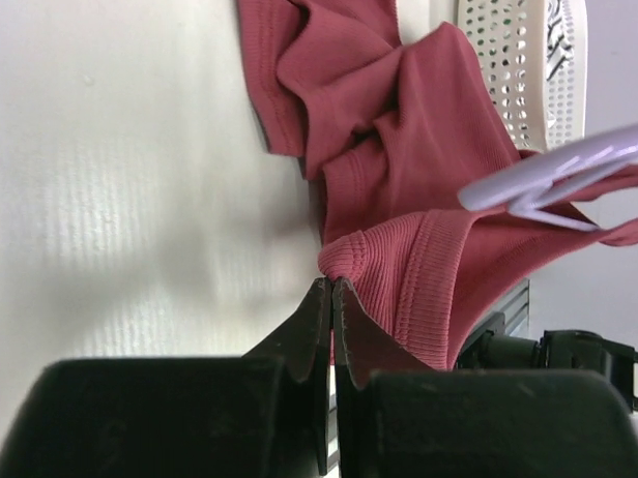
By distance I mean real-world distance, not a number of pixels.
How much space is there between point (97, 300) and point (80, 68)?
78 millimetres

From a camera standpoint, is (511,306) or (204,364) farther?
(511,306)

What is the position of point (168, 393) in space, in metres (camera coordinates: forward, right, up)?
(0.033, -0.012, -0.013)

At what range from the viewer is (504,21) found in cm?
34.6

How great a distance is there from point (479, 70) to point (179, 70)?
211 millimetres

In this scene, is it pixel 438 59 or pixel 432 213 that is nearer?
pixel 432 213

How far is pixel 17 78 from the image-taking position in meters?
0.12

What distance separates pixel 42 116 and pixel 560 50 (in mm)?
658

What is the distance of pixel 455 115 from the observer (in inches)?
10.21

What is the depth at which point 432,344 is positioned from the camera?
147 millimetres

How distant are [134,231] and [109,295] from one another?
2.4 centimetres

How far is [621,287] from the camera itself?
0.65 m

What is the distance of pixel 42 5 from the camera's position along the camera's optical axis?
0.12 m

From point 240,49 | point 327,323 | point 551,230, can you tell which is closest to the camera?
point 327,323

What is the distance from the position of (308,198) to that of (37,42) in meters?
0.14

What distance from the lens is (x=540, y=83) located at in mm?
326

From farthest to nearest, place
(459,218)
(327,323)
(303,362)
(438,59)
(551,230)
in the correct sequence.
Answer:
(438,59) → (551,230) → (459,218) → (327,323) → (303,362)

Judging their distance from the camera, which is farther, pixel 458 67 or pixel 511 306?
pixel 511 306

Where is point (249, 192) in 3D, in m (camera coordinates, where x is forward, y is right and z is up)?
(0.194, -0.033, 0.022)

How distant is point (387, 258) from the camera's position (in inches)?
6.11

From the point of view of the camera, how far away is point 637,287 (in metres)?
0.64

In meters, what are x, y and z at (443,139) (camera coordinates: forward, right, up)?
(0.250, 0.078, 0.062)

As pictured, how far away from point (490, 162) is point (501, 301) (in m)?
0.41
